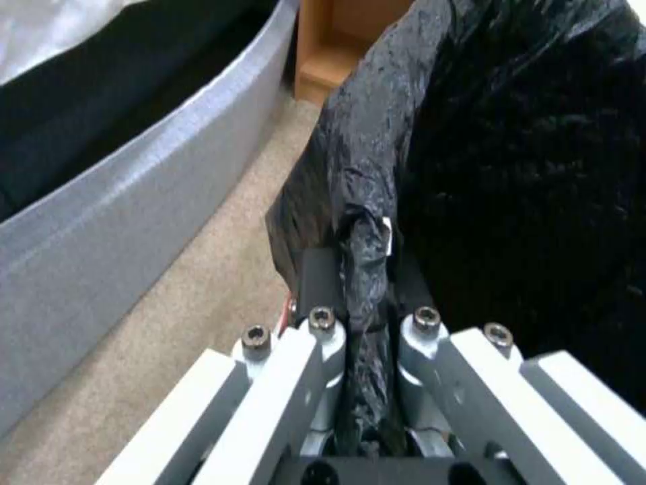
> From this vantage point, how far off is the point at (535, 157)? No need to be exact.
18 cm
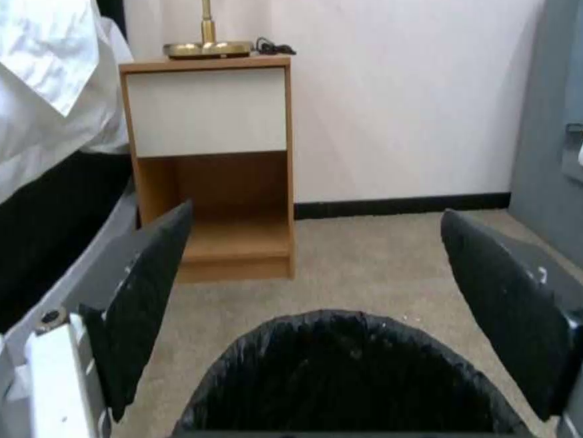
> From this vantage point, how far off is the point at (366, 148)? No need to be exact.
116 cm
